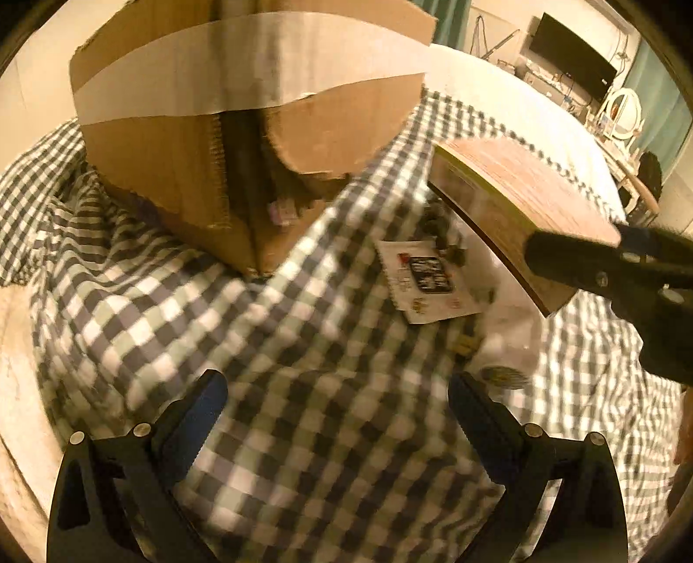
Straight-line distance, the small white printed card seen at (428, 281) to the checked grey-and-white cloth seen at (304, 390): 4 inches.
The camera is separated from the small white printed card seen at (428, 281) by 6 inches.
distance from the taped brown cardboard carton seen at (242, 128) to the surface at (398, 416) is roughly 5 inches
